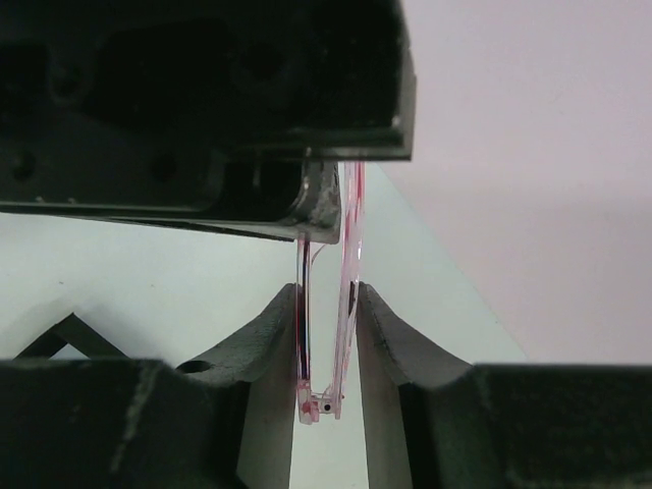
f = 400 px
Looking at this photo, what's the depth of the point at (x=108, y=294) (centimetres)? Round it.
Seen from the camera, the point at (x=108, y=294) lies at a depth of 34 centimetres.
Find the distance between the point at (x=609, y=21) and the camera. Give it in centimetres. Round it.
The z-distance from the camera to the point at (x=609, y=21) is 42 centimetres.
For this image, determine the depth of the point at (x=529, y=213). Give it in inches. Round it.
The estimated depth of the point at (x=529, y=213) from the camera is 22 inches.
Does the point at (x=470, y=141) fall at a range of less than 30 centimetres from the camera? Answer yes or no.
No.
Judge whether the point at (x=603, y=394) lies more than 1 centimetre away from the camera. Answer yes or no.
Yes.
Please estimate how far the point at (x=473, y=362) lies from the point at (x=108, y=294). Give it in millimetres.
Taking depth into account, the point at (x=473, y=362) and the point at (x=108, y=294) are 480 millimetres apart.
